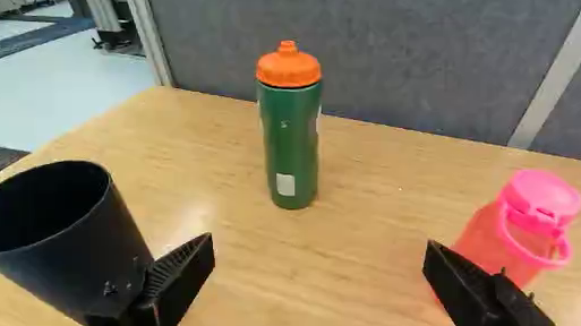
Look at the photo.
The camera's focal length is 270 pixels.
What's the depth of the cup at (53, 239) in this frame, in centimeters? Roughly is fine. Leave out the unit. 16
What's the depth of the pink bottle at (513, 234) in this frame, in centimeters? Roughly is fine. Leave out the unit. 20
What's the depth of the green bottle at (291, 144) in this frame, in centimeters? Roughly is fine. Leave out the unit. 33
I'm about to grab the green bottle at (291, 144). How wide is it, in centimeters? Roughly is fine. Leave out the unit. 7
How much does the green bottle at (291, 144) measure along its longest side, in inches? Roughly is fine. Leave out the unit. 9
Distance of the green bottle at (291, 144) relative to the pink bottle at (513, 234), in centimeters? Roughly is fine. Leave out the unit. 23
